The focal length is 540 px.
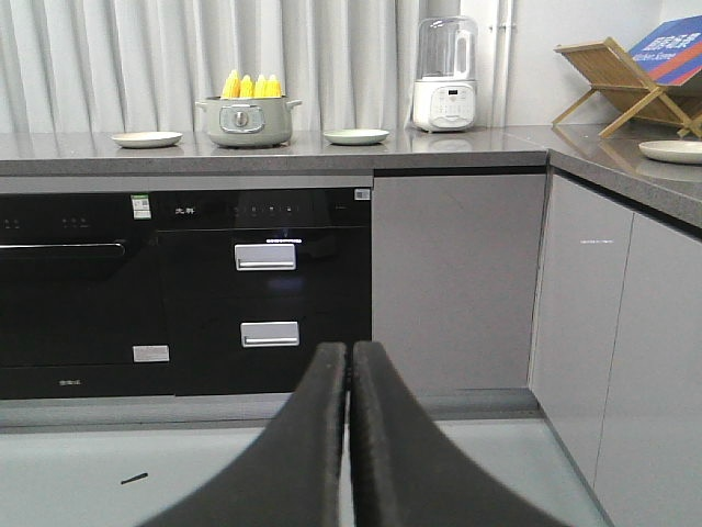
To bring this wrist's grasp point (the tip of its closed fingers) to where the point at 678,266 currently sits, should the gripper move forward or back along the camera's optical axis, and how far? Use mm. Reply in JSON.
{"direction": "forward", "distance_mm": 775}

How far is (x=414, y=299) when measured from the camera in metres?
1.555

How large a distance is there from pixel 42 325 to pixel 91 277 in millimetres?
214

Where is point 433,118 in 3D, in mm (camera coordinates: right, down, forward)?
(271, -431, 1806)

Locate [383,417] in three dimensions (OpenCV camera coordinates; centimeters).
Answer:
(0.5, 2.6, 8.5)

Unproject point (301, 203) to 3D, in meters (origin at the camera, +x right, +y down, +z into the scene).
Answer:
(-0.136, -0.119, 1.461)

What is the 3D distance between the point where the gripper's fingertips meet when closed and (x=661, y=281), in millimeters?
980

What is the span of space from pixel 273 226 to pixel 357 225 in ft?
0.744

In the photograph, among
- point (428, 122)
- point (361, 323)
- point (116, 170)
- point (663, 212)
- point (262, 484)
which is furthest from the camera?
point (428, 122)

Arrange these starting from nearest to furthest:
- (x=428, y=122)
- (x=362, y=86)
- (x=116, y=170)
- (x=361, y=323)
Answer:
1. (x=116, y=170)
2. (x=361, y=323)
3. (x=428, y=122)
4. (x=362, y=86)

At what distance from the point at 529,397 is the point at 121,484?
1185 mm

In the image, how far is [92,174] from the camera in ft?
4.648

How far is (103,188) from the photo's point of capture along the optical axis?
56.47 inches

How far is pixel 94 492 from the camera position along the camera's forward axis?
1.420 metres

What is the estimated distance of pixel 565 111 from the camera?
1966mm

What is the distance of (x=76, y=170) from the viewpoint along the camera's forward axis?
141.2 cm

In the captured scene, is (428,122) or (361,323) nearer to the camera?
(361,323)

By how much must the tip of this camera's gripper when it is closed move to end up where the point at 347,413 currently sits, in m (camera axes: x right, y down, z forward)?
(-0.001, 0.001, -0.016)

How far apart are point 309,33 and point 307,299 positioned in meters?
0.946

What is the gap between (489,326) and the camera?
158.9 centimetres

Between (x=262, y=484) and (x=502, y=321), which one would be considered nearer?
(x=262, y=484)

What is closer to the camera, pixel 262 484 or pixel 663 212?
pixel 262 484

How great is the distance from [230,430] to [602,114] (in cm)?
168.6

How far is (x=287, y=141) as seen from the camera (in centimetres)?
167.7

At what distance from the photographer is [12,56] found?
1.950m

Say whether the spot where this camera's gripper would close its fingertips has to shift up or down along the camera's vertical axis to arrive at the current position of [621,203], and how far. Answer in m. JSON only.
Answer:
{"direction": "up", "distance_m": 0.119}

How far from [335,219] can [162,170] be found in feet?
1.520
